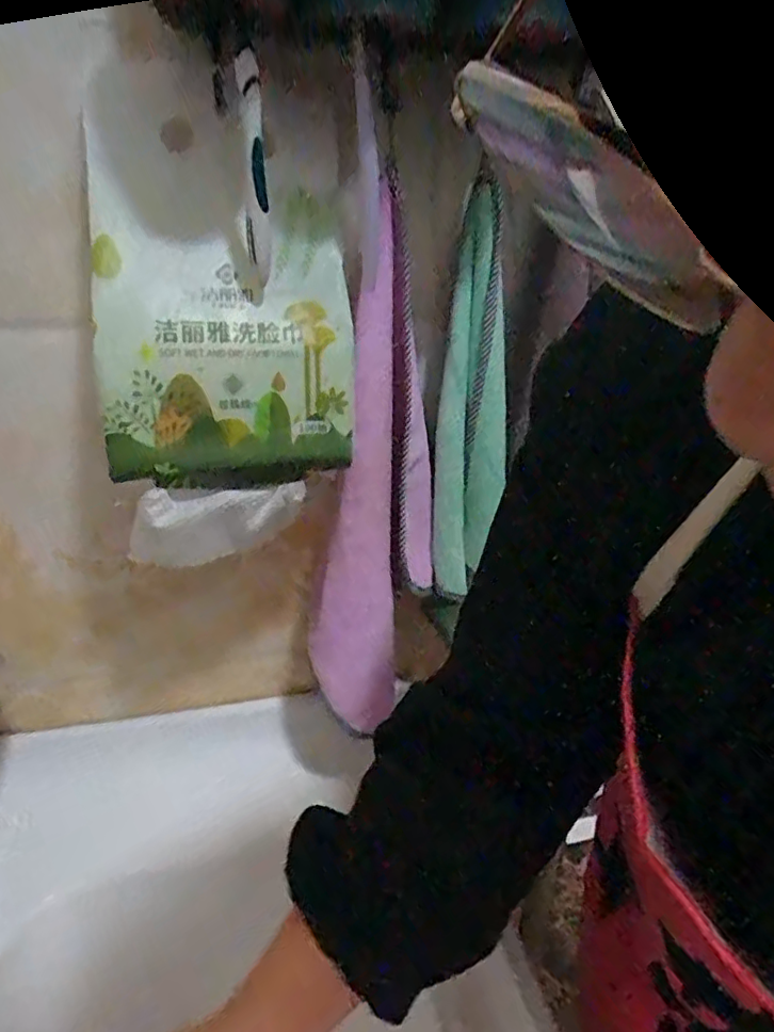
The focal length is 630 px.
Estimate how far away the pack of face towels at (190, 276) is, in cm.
40.4
